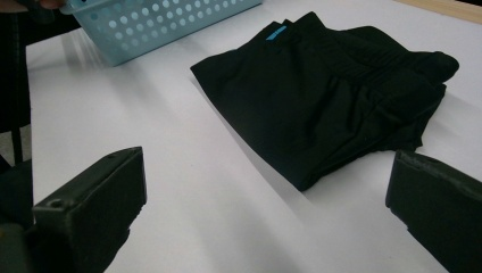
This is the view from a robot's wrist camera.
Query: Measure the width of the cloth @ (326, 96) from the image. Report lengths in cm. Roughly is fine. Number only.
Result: 18
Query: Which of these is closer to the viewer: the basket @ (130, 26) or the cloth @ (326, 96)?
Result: cloth
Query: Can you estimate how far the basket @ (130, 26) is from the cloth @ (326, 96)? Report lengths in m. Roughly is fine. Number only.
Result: 0.27
